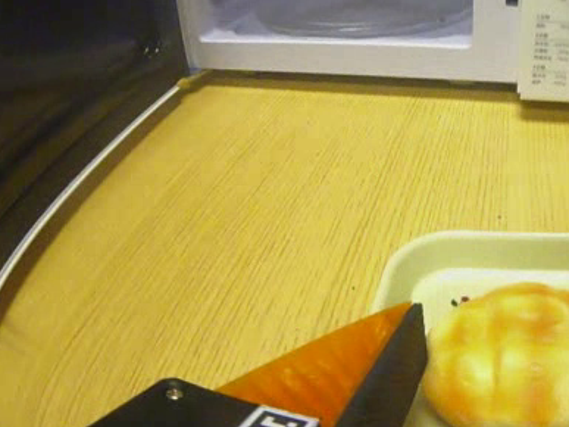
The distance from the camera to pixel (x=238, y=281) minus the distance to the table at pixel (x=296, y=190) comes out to -5.2 cm.
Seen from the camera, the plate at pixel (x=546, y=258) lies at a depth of 19.2 cm.
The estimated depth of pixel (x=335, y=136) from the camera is 35.0 cm.
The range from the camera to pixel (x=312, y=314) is 22.3 cm.
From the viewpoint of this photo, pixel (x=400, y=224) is 26.0 cm away.
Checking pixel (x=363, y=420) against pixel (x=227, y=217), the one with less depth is pixel (x=363, y=420).
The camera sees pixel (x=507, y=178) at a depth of 26.5 cm.
